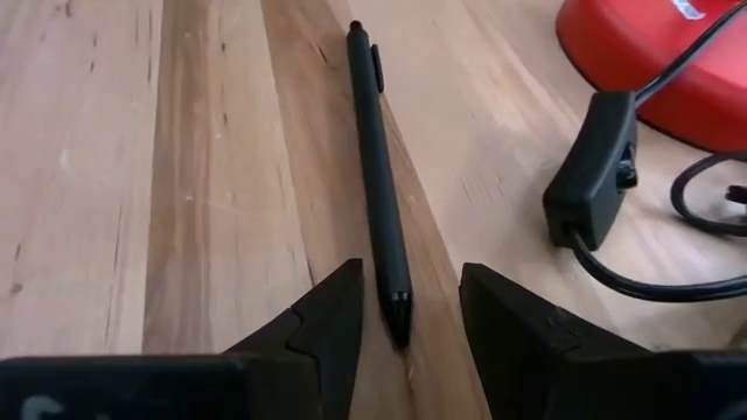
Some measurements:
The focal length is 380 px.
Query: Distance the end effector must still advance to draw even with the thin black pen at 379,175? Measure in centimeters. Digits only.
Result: 2.6
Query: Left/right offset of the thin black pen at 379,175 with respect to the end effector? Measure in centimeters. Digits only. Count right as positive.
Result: -1.1
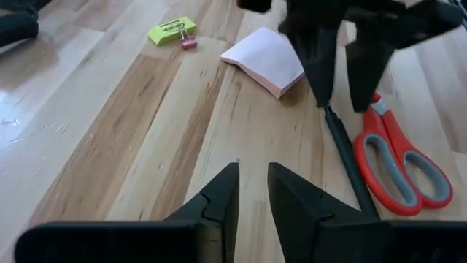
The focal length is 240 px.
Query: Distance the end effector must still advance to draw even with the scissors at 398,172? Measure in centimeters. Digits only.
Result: 6.8
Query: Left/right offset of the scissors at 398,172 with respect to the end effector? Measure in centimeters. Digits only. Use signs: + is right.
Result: 11.9
